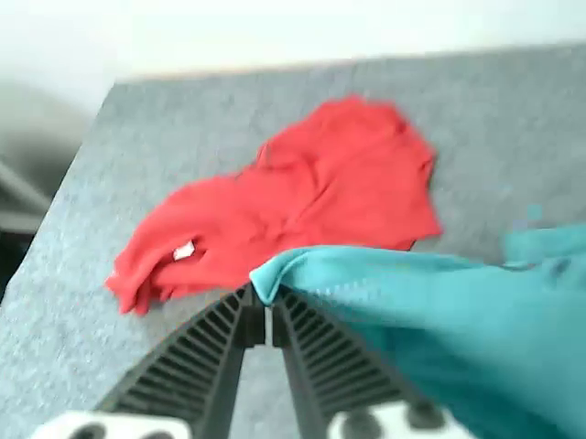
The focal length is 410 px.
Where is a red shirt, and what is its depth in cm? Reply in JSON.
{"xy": [302, 210], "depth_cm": 36.4}
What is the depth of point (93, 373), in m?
0.39
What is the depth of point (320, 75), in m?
0.48
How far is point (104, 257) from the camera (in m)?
0.45
